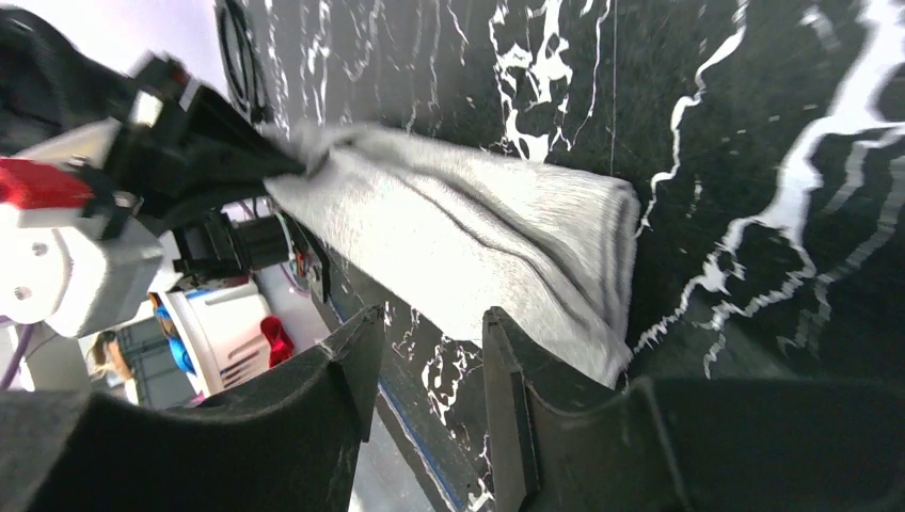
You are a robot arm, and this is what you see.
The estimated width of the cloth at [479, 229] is 9.0cm.
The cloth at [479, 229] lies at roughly 21.2cm from the camera.
